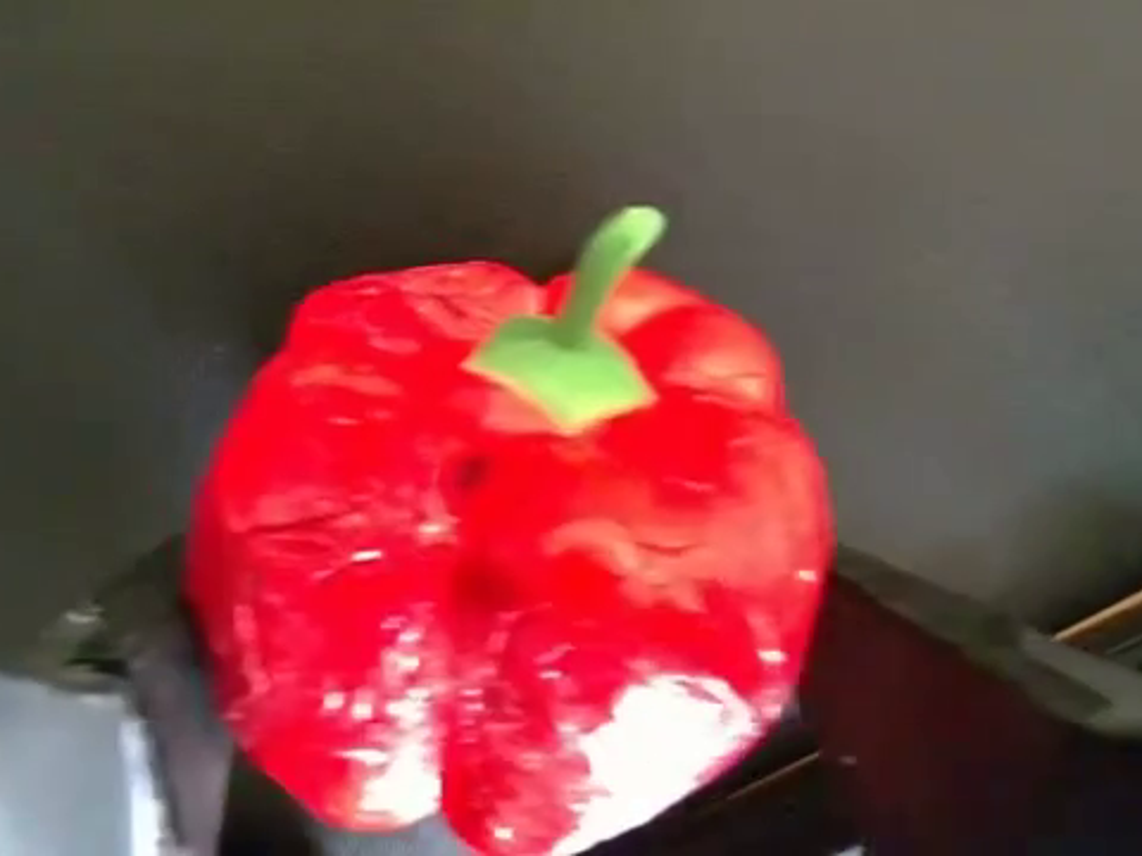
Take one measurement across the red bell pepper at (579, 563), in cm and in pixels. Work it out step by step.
Real span ≈ 6.4 cm
Edges: (190, 540), (824, 579)
Span in pixels = √((824 - 190)² + (579 - 540)²) = 635 px
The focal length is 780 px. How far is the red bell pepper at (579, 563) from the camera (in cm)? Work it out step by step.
Distance from the camera = focal length · real span / span in pixels = 780 · 6.4 / 635 = 7.9 cm
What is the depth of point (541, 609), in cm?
7.0
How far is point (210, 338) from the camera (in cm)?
11.7
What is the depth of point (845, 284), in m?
0.119
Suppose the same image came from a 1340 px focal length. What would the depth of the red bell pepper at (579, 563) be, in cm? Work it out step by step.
Distance from the camera = focal length · real span / span in pixels = 1340 · 6.4 / 635 = 13.5 cm
